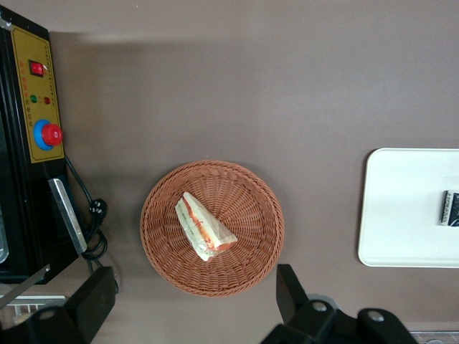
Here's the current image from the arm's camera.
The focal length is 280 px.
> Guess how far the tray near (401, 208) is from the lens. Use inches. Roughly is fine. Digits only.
24
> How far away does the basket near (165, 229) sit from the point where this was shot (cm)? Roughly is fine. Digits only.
61
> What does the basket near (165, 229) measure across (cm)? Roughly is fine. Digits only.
29
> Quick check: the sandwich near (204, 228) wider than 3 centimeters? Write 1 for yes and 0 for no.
1
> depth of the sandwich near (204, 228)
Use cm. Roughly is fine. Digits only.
51
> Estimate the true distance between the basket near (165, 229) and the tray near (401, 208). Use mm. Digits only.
518
